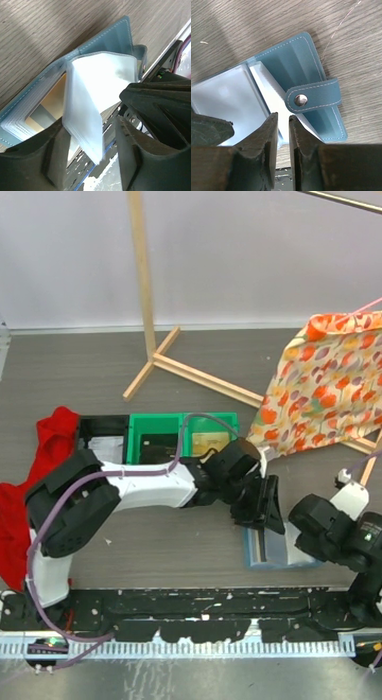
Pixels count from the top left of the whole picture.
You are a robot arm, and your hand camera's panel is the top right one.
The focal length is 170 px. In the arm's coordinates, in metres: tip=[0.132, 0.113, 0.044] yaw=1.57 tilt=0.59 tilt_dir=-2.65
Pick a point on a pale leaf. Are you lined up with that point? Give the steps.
Pale leaf: pixel (269, 89)
Going straight down, the gripper lands at: (287, 112)
Gap right in the picture ≈ -0.017 m
Gap up in the picture ≈ 0.021 m
Picture right, in the arm's axes = (cos(yaw), sin(yaw)) = (cos(1.57), sin(1.57)) = (0.001, 1.000)
Picture up, in the arm's axes = (-sin(yaw), cos(yaw)) = (-1.000, 0.001)
Move = gap right × picture right + gap up × picture up = -0.017 × (0.001, 1.000) + 0.021 × (-1.000, 0.001) = (-0.021, -0.017) m
New position = tip + move = (0.132, 0.113) + (-0.021, -0.017) = (0.111, 0.096) m
Length of the move = √((-0.021)² + (-0.017)²) = 0.027 m
Lined up (within 0.02 m)? 0.027 ≥ 0.02, so no
